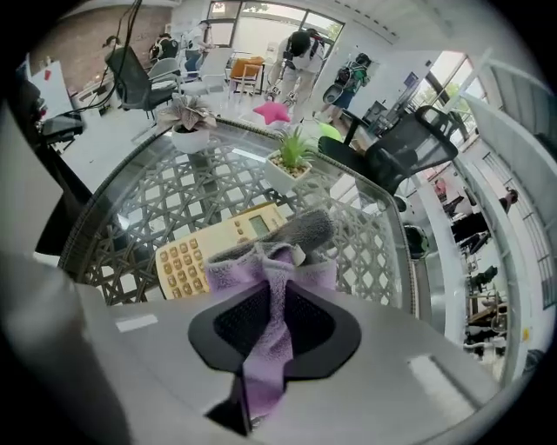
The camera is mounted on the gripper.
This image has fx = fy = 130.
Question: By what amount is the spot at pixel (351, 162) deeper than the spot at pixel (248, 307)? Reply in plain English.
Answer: The extra depth of the spot at pixel (351, 162) over the spot at pixel (248, 307) is 71.8 cm.

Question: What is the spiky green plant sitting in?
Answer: The spiky green plant is in a small white pot.

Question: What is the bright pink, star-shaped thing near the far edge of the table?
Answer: It looks like a pink star-shaped decoration or cushion, though it's hard to tell exactly what it is.

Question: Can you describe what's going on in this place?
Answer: A gripper is reaching over a glass-topped table with a woven pattern, where a few small items and potted plants are set out. Behind it is a bright, white room with office chairs, large windows and several people in the background. Cluttered shelves or work areas run along the right side.

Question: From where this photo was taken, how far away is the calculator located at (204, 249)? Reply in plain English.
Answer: The calculator located at (204, 249) lies at roughly 11.5 cm from the camera.

